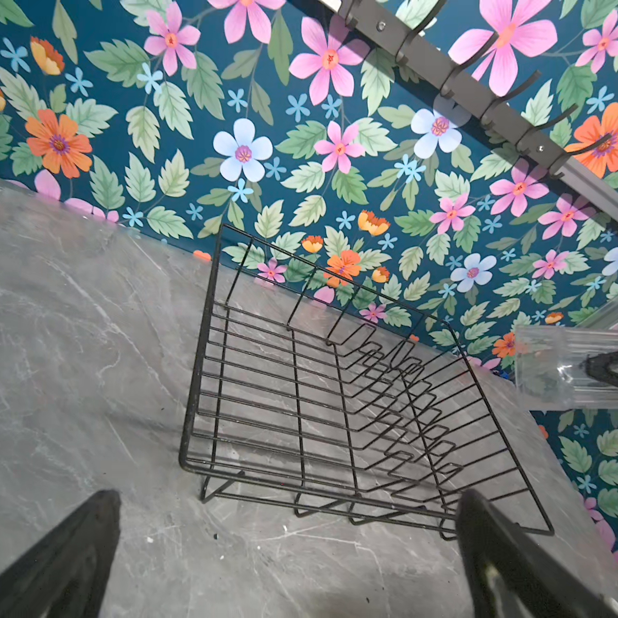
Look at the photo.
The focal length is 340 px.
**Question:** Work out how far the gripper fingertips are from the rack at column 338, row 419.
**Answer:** Around 44 centimeters

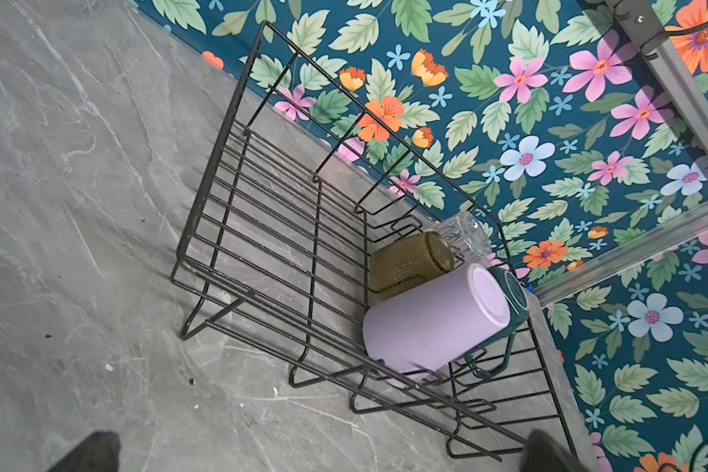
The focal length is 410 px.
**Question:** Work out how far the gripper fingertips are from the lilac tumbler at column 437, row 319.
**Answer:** Around 31 centimeters

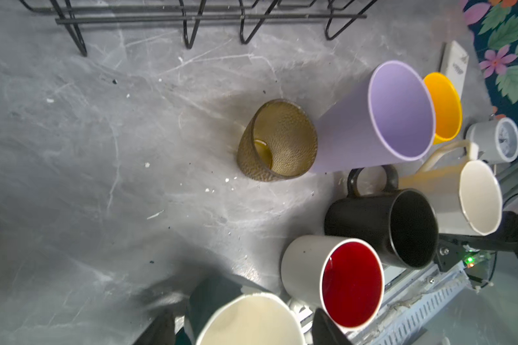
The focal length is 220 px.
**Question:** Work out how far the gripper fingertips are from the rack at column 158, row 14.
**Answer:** Around 32 centimeters

